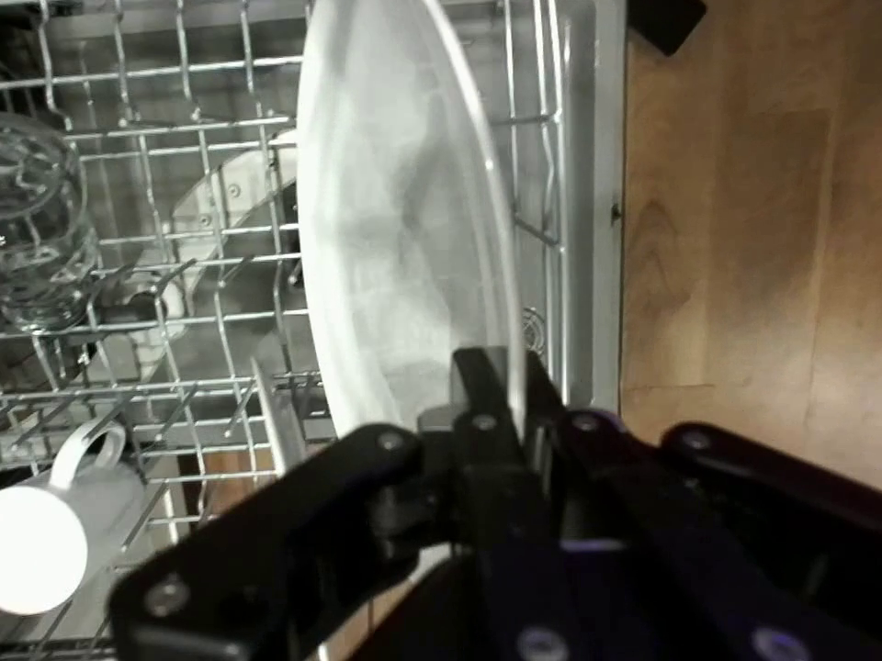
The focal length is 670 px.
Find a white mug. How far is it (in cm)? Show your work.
Pixel: (27, 552)
Opposite edges: (26, 480), (95, 572)
Size in the image = √((95 − 26)² + (572 − 480)²) = 115 px
Physical size ≈ 7.6 cm
Distance = focal length × physical size ÷ size in the image = 670 × 7.6 ÷ 115 = 44.3 cm
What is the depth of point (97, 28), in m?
0.814
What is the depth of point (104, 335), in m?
0.486
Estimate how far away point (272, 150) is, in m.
0.477
